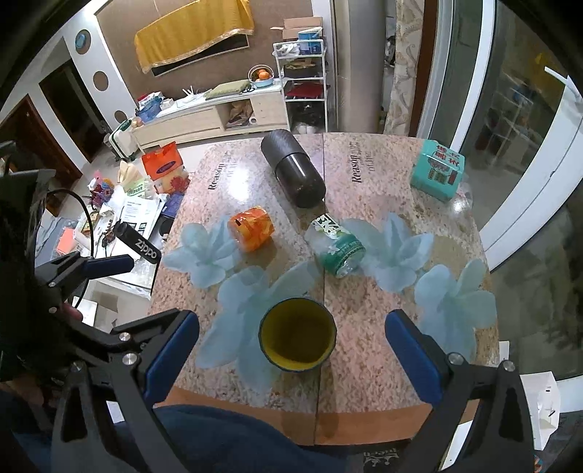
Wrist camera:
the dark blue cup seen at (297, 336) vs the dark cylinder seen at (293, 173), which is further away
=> the dark cylinder
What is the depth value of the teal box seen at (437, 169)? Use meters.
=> about 0.324 meters
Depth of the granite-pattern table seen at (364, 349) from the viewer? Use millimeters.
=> about 286 millimeters
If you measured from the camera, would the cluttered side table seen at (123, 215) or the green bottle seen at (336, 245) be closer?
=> the green bottle
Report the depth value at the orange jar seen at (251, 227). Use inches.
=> about 13.2 inches
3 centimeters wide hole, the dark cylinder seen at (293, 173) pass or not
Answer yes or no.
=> no
